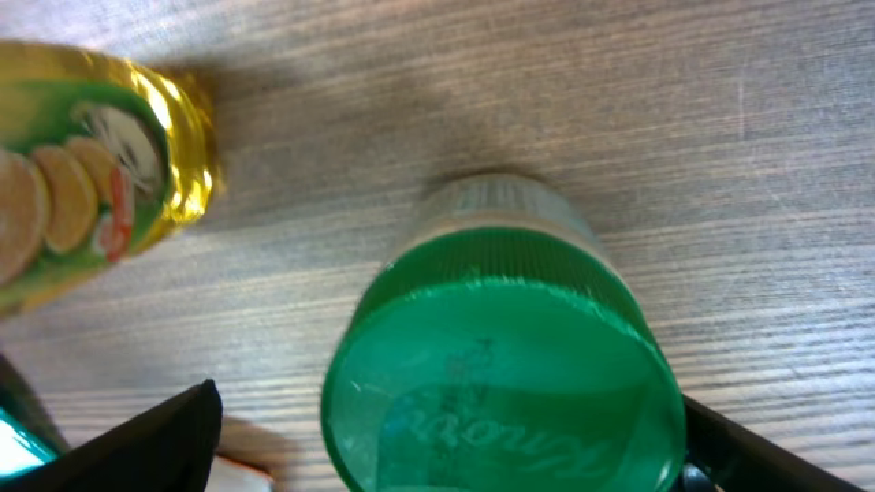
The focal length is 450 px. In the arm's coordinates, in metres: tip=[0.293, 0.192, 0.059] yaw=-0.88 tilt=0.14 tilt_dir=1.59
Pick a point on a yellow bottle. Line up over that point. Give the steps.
Yellow bottle: pixel (107, 171)
Going straight down, the gripper lands at: (431, 407)
Offset right in the image ≈ -0.089 m
Offset up in the image ≈ 0.043 m
Image right, in the arm's axes = (cos(yaw), sin(yaw)) = (cos(-0.88), sin(-0.88)) = (0.637, -0.771)
Image up, in the arm's axes = (-sin(yaw), cos(yaw)) = (0.771, 0.637)
Move = offset right × image right + offset up × image up = -0.089 × (0.637, -0.771) + 0.043 × (0.771, 0.637) = (-0.024, 0.096) m
Target = tip + move = (0.293, 0.192) + (-0.024, 0.096) = (0.269, 0.288) m
Length of the move = √((-0.024)² + 0.096²) = 0.099 m
Lined up before moving (within 0.02 m)? 0.099 ≥ 0.02, so no
